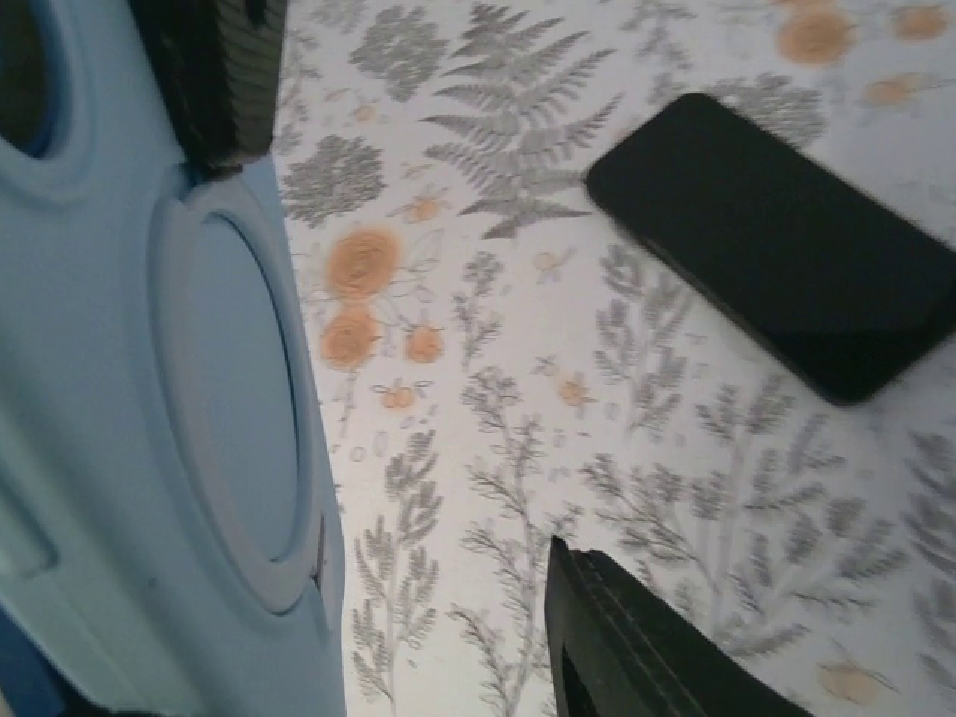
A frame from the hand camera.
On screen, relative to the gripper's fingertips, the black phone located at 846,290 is higher.
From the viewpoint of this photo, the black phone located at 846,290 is 24 centimetres away.
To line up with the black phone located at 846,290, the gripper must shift right.
